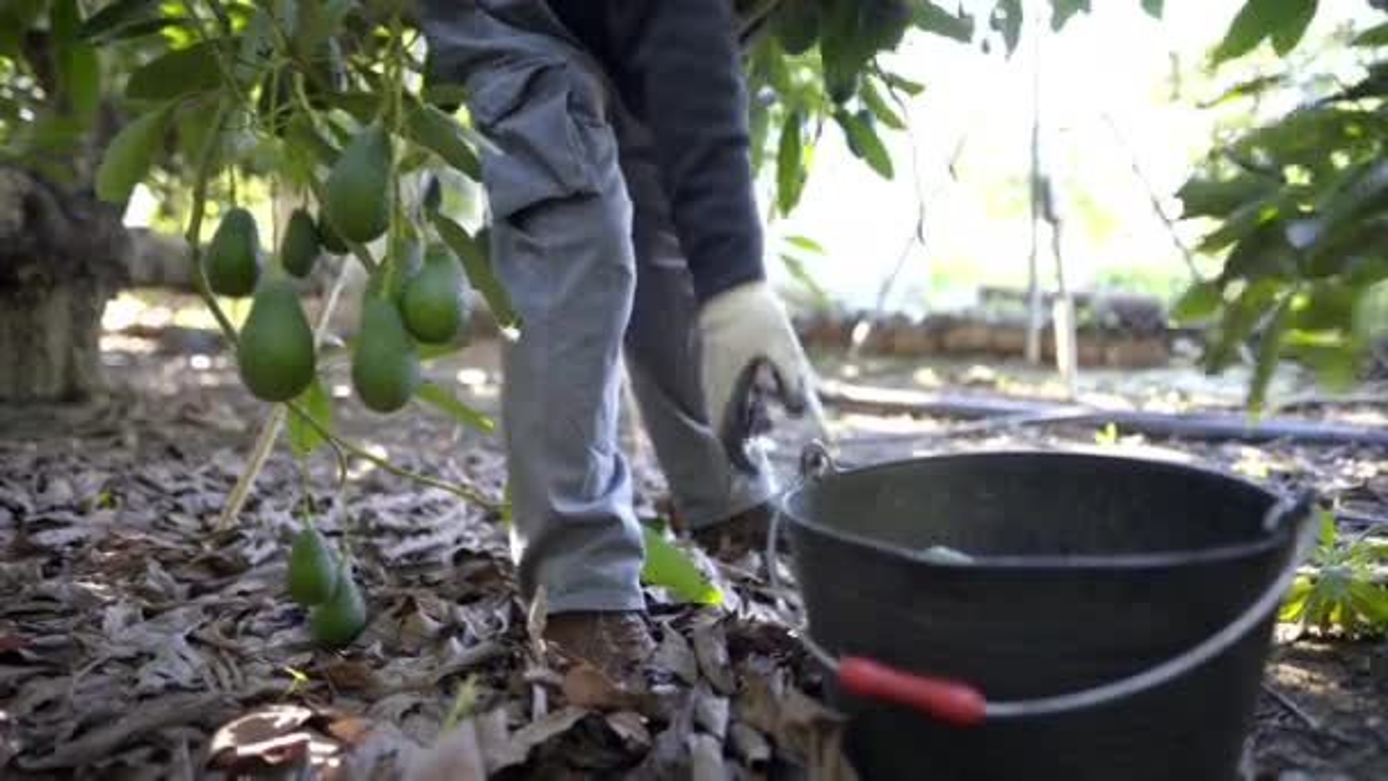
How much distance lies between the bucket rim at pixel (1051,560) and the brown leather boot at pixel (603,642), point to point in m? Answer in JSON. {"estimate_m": 0.59}
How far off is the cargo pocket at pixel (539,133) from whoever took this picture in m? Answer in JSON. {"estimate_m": 1.96}
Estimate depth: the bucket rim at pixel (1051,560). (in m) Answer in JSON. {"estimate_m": 1.51}
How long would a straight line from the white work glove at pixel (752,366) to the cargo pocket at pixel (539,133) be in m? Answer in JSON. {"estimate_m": 0.32}
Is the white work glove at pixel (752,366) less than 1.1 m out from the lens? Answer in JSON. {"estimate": false}
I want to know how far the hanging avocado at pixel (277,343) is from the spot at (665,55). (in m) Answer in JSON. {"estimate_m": 0.49}
